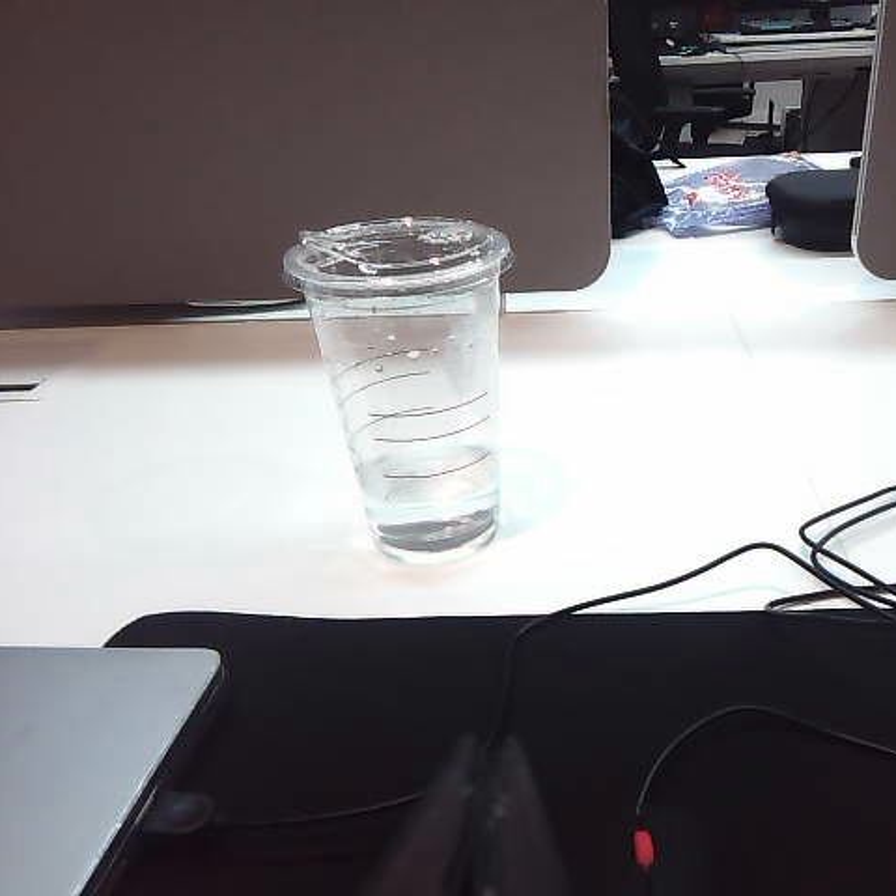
What is the Euclidean distance from the gripper fingertips to the silver laptop at (x=73, y=728)? Use cm. Roughly is fine. around 25 cm
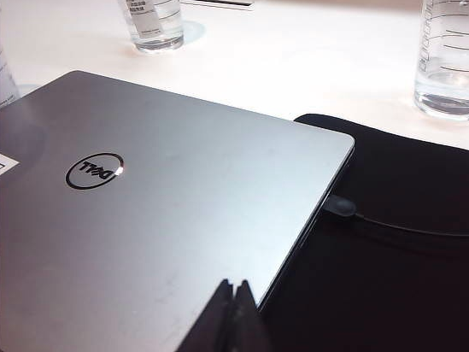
What is the Euclidean distance from the gripper fingertips to the silver laptop? Use cm. Roughly is fine. around 18 cm
